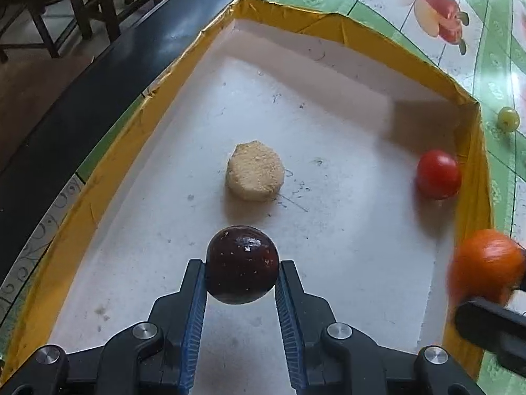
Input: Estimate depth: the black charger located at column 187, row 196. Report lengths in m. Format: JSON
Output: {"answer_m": null}
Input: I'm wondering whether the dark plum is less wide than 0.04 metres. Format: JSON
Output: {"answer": true}
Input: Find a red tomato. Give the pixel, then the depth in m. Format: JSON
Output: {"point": [438, 173], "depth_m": 0.171}
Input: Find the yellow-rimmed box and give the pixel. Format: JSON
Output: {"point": [117, 145]}
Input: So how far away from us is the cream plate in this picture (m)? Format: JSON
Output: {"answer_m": null}
